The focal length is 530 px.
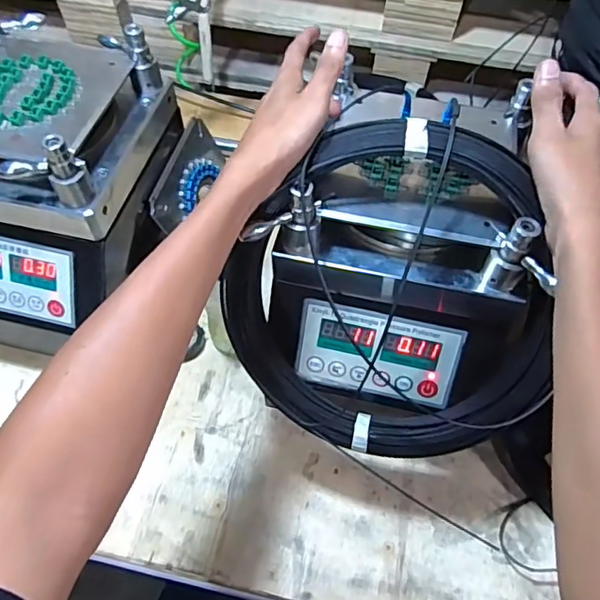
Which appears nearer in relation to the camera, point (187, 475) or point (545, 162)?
point (545, 162)

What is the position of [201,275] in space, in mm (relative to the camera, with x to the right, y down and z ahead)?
(-66, -16, 356)

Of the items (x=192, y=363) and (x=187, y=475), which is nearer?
(x=187, y=475)

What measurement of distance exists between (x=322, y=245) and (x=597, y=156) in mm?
220

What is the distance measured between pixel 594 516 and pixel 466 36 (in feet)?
2.69

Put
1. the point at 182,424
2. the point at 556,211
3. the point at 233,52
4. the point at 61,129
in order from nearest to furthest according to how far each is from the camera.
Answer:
the point at 556,211 < the point at 61,129 < the point at 182,424 < the point at 233,52

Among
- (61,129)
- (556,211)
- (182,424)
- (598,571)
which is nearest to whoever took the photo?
(598,571)

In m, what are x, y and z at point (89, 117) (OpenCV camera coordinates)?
(-0.202, -0.174, 0.505)

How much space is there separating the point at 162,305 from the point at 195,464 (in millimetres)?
331

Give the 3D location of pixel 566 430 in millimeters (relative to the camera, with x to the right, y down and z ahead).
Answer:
(168, 82, 333)

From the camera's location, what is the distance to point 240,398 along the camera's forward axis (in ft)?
2.12

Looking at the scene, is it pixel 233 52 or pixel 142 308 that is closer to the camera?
pixel 142 308

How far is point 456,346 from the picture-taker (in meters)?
0.49

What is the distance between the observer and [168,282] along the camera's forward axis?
332 millimetres

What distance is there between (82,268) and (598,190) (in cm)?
46.4

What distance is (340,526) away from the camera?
1.856 feet

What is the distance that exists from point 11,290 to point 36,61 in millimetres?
242

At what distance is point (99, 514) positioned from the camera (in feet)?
0.95

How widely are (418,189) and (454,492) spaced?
0.34 meters

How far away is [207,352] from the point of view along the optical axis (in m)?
0.67

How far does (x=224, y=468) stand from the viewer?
59.9cm

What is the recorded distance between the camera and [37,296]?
565 millimetres

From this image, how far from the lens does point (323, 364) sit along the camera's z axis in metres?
0.52
